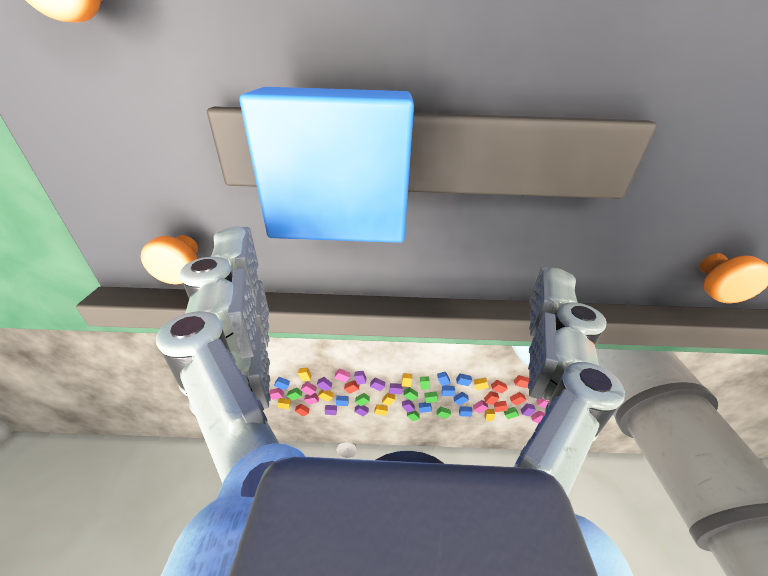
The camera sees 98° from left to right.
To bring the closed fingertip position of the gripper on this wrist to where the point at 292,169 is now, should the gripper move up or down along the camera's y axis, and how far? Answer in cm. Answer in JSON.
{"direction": "up", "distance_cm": 4.1}

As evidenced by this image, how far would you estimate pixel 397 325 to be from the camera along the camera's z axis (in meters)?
0.209

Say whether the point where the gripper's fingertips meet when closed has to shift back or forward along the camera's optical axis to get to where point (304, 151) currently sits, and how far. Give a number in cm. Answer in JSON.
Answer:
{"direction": "back", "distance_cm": 2.3}

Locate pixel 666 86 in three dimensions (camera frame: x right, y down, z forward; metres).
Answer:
(0.127, -0.090, 0.149)

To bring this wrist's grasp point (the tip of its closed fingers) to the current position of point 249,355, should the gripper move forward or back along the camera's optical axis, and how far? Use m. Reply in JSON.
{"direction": "back", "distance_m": 0.045}

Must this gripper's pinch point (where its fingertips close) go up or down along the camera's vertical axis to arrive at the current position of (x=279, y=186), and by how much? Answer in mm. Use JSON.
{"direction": "up", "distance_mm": 35}

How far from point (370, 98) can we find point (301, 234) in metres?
0.059

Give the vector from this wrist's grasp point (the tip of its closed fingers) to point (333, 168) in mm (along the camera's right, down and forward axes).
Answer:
(-25, -41, -20)

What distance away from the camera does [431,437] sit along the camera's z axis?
172.3cm

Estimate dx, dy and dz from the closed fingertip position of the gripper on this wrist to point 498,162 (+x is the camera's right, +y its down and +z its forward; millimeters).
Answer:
(48, -55, 11)

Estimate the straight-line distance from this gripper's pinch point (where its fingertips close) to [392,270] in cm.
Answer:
6.6

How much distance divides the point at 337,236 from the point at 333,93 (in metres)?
0.053

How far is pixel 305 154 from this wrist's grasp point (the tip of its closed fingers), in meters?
0.061

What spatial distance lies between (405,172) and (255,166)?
0.187 ft

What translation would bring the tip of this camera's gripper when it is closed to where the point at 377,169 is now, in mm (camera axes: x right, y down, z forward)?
(-8, -40, -20)

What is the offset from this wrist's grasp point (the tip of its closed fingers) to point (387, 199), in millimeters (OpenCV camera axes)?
(-4, -31, -13)

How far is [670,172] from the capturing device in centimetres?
17.1

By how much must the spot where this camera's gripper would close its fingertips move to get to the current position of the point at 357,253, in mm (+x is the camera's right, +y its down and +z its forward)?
(-22, -17, 59)

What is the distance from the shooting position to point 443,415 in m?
1.558

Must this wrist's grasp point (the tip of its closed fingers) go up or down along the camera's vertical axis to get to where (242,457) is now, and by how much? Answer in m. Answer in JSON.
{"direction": "down", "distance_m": 0.037}
